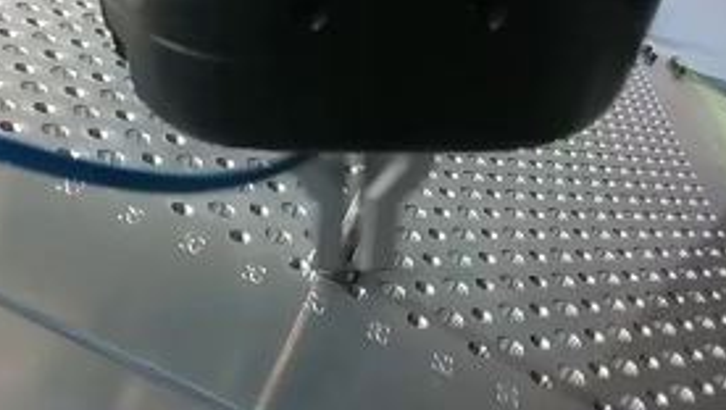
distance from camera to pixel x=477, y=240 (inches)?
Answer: 12.1 inches
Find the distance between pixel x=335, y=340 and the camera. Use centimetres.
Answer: 21.9 centimetres
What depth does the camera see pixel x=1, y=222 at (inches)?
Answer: 8.0 inches
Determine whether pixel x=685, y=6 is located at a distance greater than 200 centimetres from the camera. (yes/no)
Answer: no
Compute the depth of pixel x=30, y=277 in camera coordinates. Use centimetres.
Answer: 19.0 centimetres
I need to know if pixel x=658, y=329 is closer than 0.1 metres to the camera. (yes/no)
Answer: no
